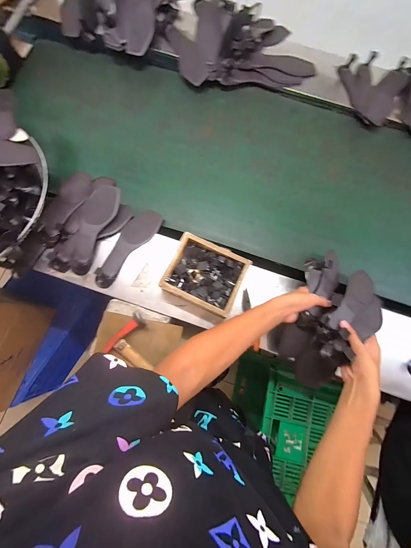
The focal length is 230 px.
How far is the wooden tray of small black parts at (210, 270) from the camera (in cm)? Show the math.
Edges: (171, 261), (238, 292)
True span ≈ 18.1 cm
Apparent span = √((238 - 171)² + (292 - 261)²) = 74 px
Depth = focal length × true span / apparent span = 230 × 18.1 / 74 = 56.3 cm
